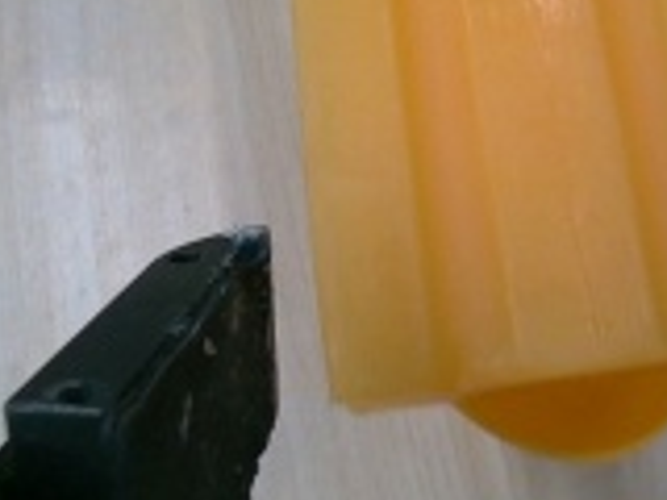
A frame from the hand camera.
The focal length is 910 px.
**Question:** So how much further back is point column 106, row 43 than point column 560, row 402, then? Answer in a sentence.
**Answer:** Along the optical axis, point column 106, row 43 lies beyond point column 560, row 402 by 3.9 inches.

**Question:** Is point column 268, row 481 at a shallower depth than point column 427, row 247?
**Answer:** No

**Question:** Checking: how far is point column 481, row 156 from my camera right now? Answer in a sentence.
**Answer:** The camera's distance to point column 481, row 156 comes out to 5.1 inches.

**Question:** What is the Euclidean distance between point column 106, row 43 and point column 152, row 152? Answer in a sentence.
**Answer:** Between point column 106, row 43 and point column 152, row 152, the distance is 1.3 inches.

**Question:** Of point column 506, row 60 and point column 152, row 152, which sits deeper in the scene? Answer in a sentence.
**Answer:** Of point column 506, row 60 and point column 152, row 152, the more distant from the viewpoint is point column 152, row 152.

